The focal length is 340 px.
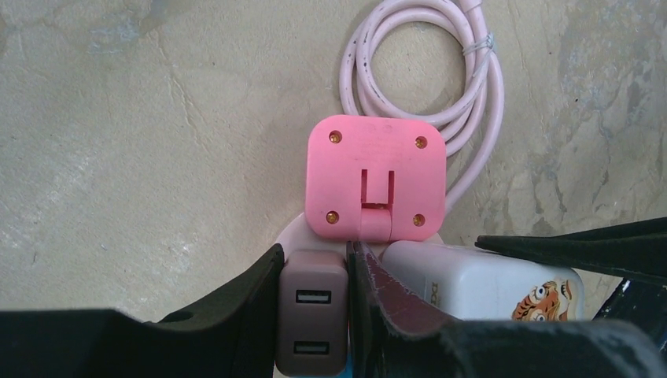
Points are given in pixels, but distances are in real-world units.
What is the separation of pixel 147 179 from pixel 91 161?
26mm

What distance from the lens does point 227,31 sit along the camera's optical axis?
0.172 m

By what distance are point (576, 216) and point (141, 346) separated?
0.282 meters

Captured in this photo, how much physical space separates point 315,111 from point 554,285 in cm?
13.7

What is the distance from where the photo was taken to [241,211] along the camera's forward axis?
18.3 centimetres

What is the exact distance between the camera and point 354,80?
19.2 cm

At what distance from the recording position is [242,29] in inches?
6.84

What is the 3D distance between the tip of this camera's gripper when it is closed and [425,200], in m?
0.051

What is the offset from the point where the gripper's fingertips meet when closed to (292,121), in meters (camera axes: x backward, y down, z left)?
(-0.037, -0.063, 0.017)

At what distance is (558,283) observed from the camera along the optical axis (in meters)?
0.114

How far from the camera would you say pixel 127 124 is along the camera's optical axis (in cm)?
16.5

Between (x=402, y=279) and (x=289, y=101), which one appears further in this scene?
(x=289, y=101)

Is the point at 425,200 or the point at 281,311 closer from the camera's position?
the point at 281,311

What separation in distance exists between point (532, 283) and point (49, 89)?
0.218 metres

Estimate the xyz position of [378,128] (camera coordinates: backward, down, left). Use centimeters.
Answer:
(-14.8, -2.8, -1.7)

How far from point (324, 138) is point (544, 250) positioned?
0.093m

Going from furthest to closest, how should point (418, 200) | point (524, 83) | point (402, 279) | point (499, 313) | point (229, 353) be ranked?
1. point (524, 83)
2. point (418, 200)
3. point (402, 279)
4. point (499, 313)
5. point (229, 353)

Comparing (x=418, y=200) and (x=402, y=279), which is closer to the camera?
(x=402, y=279)

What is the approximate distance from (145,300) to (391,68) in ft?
0.607

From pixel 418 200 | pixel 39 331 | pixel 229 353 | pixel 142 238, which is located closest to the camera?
pixel 39 331

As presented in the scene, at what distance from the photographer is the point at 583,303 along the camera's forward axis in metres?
0.116

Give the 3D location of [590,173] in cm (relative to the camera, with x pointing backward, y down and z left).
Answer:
(-24.2, -1.3, -18.2)

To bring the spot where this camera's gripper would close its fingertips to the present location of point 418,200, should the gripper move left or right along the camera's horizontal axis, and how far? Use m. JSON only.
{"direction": "right", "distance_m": 0.043}

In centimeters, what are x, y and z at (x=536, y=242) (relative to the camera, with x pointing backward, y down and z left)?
(-11.8, 1.8, -6.9)

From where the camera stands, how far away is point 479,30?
0.669 feet

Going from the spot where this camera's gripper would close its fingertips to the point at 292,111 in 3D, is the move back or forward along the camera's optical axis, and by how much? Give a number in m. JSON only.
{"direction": "forward", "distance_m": 0.036}

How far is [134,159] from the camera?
0.167 m
